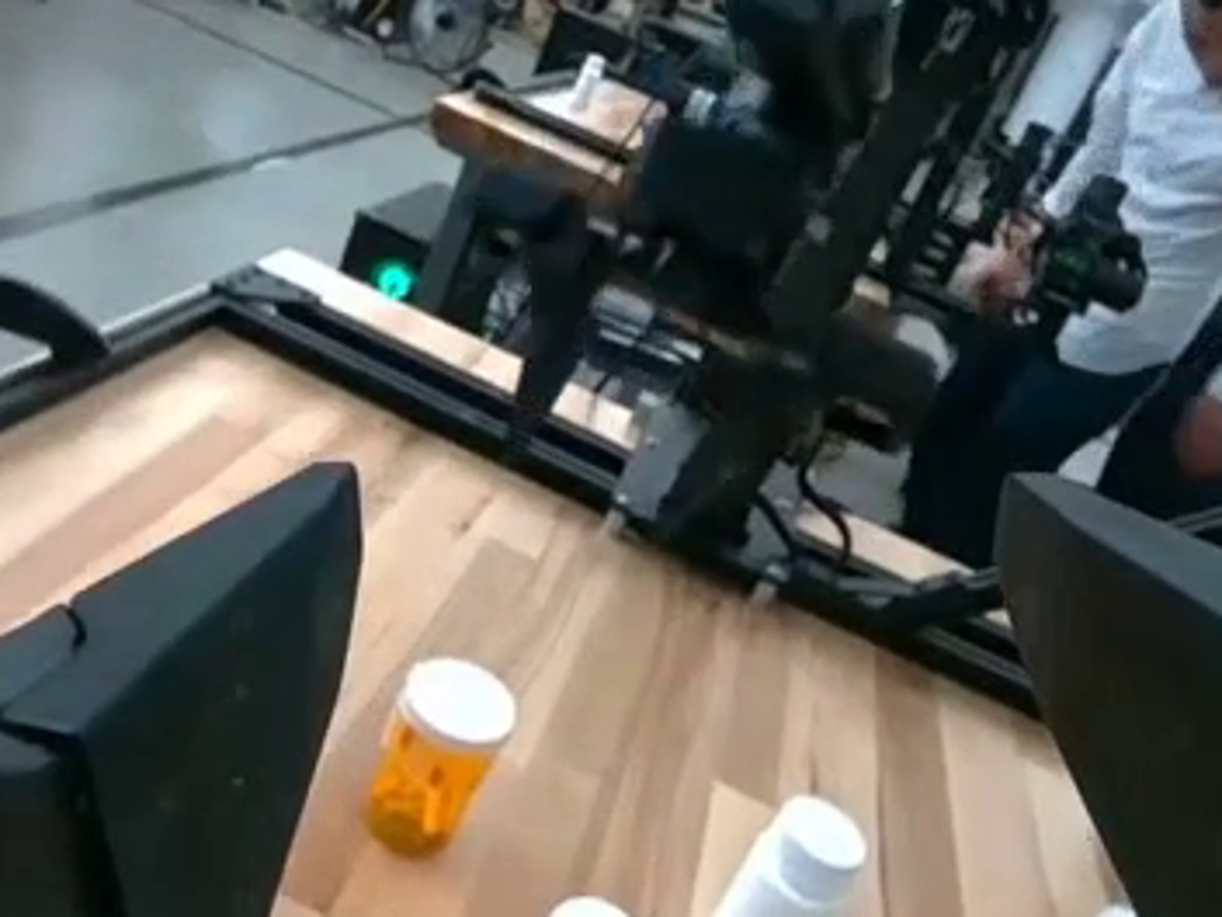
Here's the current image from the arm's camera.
Prompt: Work out how long the pill bottle @ (453, 724) is.
Response: 3.1 in

Prompt: Let's figure out how wide the pill bottle @ (453, 724) is.
Response: 1.6 in

